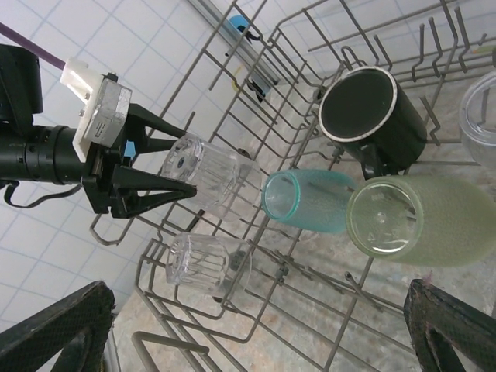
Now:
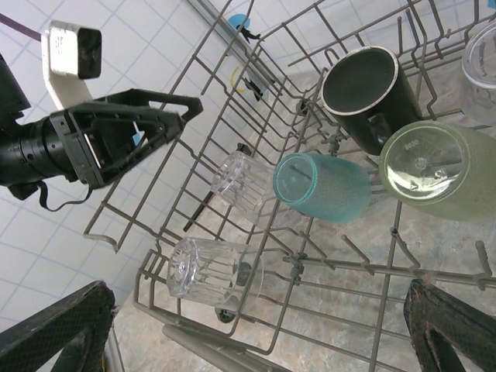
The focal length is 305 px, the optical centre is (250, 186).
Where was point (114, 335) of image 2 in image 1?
[113, 339]
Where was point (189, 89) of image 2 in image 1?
[189, 91]
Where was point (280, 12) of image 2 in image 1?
[282, 14]
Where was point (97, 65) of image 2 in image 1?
moved
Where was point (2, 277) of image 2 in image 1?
[3, 281]
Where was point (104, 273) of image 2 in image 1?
[103, 276]
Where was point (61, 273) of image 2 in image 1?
[61, 276]
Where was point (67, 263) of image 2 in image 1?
[66, 267]
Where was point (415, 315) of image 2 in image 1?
on the gripper
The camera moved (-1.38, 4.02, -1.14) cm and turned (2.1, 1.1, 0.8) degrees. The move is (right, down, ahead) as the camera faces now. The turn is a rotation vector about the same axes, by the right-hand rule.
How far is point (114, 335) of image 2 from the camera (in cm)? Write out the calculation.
Same point in image 1: (113, 339)
Lens distortion: small
Without the rotation = (113, 339) rotated by (-2.1, -1.1, -0.8) degrees = (105, 357)
Shift in y = 357 − 335 = 22 px
Pixels from centre = 357 − 186 = 171 px
Depth = (focal length × move down − pixels from centre × move ahead) ÷ shift = (305 × 4.02 − 171 × (-1.14)) ÷ 22 = (1226.1 − (-194.94)) ÷ 22 = 1421.04 ÷ 22 = 64.6 cm
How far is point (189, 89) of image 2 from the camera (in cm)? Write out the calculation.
Same point in image 1: (189, 91)
Lens distortion: small
Without the rotation = (189, 91) rotated by (-2.1, -1.1, -0.8) degrees = (182, 104)
Shift in y = 104 − 89 = 15 px
Pixels from centre = 104 − 186 = -82 px
Depth = (focal length × move down − pixels from centre × move ahead) ÷ shift = (305 × 4.02 − (-82) × (-1.14)) ÷ 15 = (1226.1 − 93.48) ÷ 15 = 1132.62 ÷ 15 = 75.5 cm
